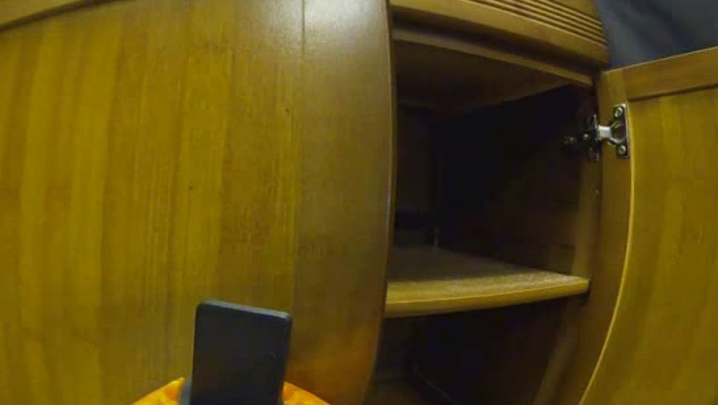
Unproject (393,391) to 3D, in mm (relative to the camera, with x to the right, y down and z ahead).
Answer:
(85, 380, 694)

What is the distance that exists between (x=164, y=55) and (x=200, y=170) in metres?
0.062

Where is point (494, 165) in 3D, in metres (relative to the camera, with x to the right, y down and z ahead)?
(0.192, -0.054, 0.568)

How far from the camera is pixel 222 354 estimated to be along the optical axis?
0.116 meters

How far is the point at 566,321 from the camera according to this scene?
409 mm

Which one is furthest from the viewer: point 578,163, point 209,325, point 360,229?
point 578,163

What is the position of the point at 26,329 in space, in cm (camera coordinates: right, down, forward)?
(-17.3, 8.6, 16.7)

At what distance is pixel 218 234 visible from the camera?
158 mm

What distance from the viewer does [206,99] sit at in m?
0.157

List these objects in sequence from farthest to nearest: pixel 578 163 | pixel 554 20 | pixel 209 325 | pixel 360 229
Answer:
pixel 578 163, pixel 554 20, pixel 360 229, pixel 209 325

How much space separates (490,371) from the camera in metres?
0.535

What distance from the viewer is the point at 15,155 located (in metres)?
0.166

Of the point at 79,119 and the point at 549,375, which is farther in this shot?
the point at 549,375

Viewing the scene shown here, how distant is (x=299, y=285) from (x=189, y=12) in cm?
14.0

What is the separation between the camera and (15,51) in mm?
165

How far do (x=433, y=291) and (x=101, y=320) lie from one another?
25.5 centimetres

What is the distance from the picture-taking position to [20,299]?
167 mm

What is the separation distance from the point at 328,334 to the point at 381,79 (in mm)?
108

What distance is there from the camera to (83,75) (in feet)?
0.528

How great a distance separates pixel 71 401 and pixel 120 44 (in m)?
0.221

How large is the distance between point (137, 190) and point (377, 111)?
106 mm

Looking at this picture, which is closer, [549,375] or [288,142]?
[288,142]
